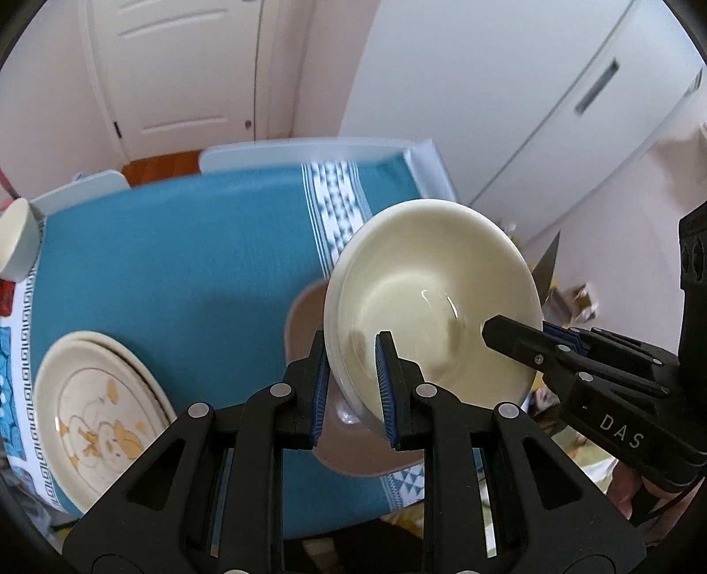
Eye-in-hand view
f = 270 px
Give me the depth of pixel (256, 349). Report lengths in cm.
approximately 24.0 centimeters
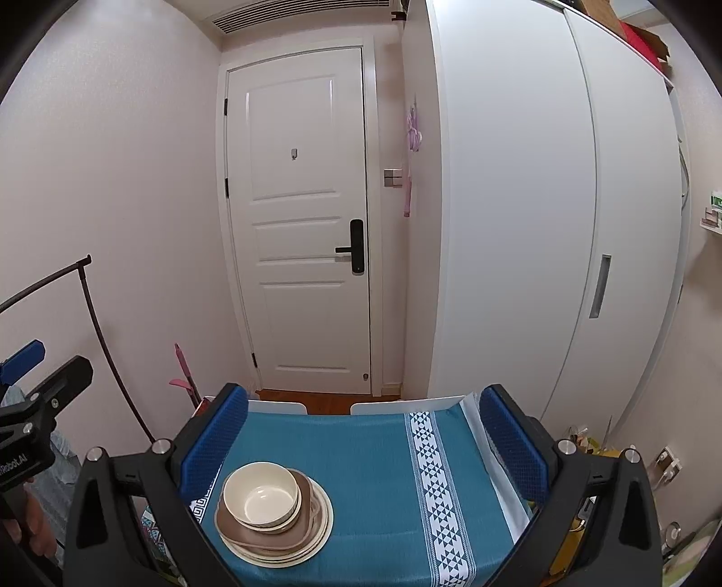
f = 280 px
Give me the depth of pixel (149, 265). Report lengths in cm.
approximately 87.7 centimeters
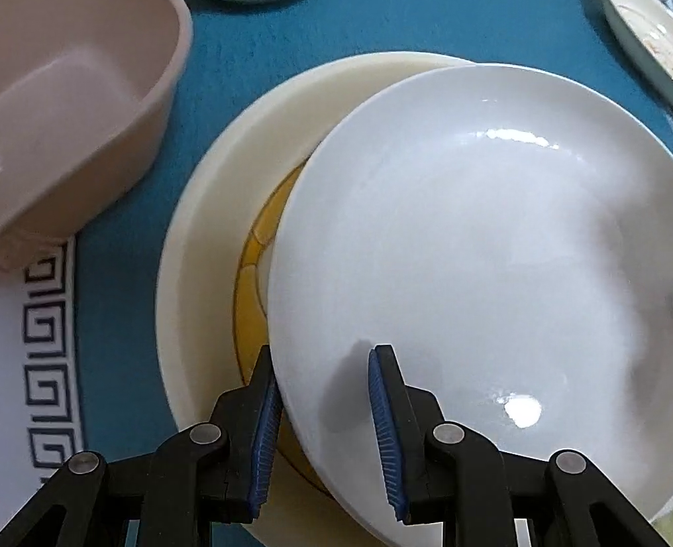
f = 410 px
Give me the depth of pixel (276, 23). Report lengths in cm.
approximately 20.8 centimeters
